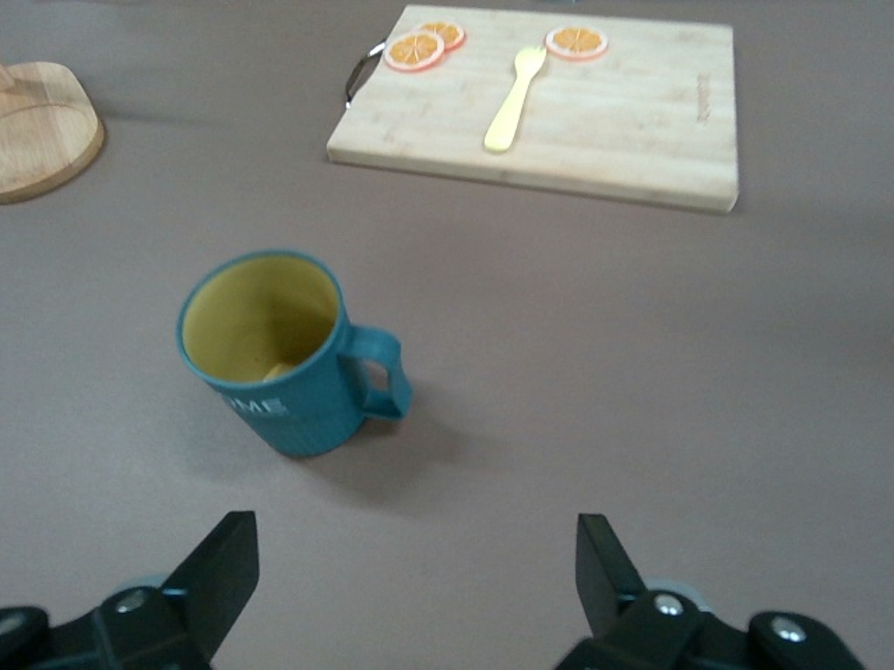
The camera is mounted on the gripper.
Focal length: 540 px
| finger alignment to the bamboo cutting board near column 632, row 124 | 16.0cm to the right, 21.6cm up. |
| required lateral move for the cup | Left. |
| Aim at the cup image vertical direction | Up. |
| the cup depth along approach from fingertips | 17.0cm. |
